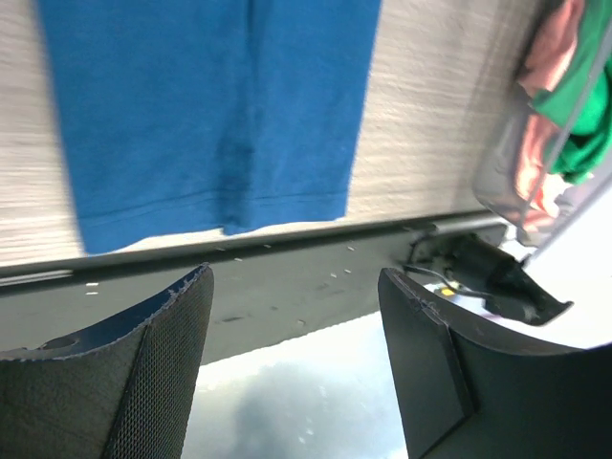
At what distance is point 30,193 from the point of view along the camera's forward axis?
0.211m

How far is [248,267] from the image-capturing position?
31.9 centimetres

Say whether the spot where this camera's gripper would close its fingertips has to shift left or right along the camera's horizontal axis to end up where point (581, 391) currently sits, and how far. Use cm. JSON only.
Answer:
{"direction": "right", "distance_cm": 3.9}

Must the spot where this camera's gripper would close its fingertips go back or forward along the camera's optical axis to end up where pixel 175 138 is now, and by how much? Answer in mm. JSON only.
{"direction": "forward", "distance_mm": 87}

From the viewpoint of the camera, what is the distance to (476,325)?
0.089 metres

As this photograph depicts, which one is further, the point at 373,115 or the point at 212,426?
the point at 212,426

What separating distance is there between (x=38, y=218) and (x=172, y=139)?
3.57 inches

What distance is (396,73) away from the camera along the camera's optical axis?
1.045 ft

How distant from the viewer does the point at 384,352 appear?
516 mm

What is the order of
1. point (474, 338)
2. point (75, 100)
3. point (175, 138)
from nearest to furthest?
point (474, 338) → point (75, 100) → point (175, 138)

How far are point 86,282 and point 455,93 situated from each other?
36.2cm

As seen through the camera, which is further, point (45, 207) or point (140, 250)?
point (140, 250)

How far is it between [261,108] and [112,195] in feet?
0.372

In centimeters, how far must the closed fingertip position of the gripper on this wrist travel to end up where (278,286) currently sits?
20.2

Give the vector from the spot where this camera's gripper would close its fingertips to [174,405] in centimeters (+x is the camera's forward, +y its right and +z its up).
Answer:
(-4.6, -3.4, -3.0)

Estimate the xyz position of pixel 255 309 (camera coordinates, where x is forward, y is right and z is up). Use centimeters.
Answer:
(34.3, -4.7, -7.1)

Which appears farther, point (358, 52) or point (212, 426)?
point (212, 426)

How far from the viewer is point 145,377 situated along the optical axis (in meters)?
0.085

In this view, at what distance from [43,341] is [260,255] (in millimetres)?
164

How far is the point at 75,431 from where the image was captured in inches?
2.40

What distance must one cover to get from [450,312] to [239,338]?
28.0 cm

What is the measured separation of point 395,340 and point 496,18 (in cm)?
36.7

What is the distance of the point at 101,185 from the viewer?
22.5 centimetres

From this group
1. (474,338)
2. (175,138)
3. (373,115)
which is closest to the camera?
(474,338)

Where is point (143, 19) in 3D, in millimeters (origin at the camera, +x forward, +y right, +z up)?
(203, -89, 116)

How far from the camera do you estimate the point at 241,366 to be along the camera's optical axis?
36.5cm

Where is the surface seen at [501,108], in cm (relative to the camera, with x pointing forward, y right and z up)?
(42.0, 22.0, 13.9)
